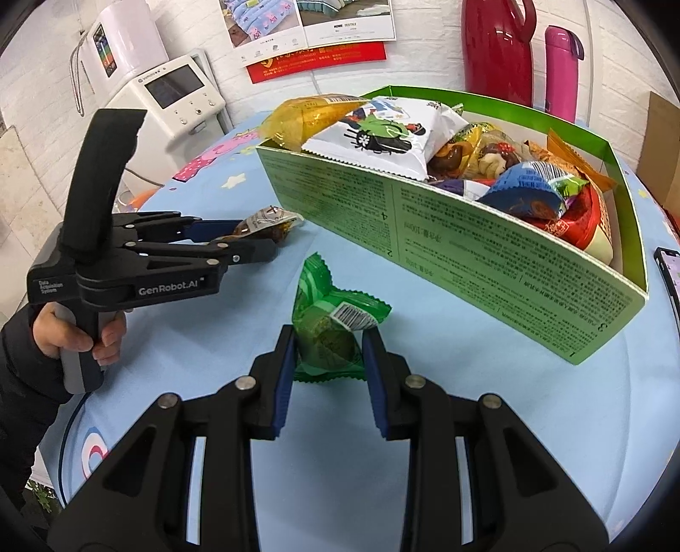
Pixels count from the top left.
the white printed pouch depth - 129 millimetres
point (x=477, y=305) depth (from camera) - 135 millimetres
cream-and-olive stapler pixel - Not visible
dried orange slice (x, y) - Not in frame
